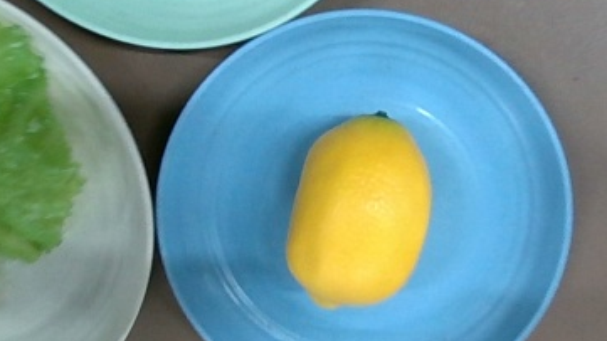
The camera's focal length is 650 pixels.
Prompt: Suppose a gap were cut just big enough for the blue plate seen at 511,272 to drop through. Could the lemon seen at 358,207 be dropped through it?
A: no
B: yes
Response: B

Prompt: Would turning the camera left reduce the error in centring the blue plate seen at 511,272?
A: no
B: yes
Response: A

